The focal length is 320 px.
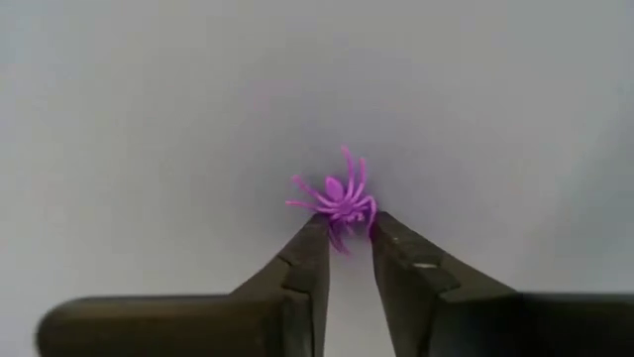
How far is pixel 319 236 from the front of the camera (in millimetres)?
85

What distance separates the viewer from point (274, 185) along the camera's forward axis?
105mm

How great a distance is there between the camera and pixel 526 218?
105 millimetres

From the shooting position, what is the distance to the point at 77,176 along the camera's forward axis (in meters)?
0.11

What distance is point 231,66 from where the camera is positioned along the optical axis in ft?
0.32

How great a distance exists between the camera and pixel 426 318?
0.07m

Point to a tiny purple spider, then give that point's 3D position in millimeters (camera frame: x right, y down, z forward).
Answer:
[341, 201], at (7, 7, 103)

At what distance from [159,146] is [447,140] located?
91 mm

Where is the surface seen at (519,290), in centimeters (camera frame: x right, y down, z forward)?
(7.0, 3.9, 11.2)

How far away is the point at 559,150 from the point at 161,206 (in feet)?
0.42

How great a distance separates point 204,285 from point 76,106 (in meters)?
0.07

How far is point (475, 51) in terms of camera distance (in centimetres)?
9.4

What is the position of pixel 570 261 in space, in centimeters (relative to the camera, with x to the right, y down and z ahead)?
(8.5, 2.8, 10.9)

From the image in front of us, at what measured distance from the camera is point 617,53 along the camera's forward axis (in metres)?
0.09

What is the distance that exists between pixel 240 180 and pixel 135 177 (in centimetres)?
3.5
